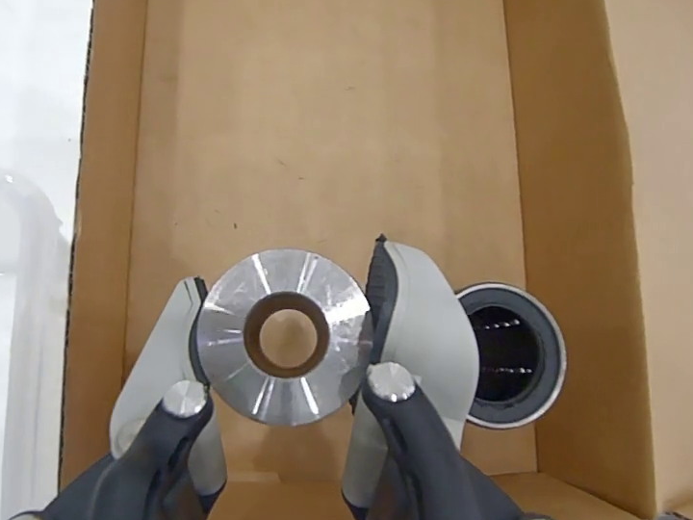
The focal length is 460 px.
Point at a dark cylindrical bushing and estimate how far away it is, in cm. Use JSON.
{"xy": [508, 367], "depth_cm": 16.5}
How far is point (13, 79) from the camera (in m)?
0.231
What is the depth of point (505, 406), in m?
0.158
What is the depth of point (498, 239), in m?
0.238
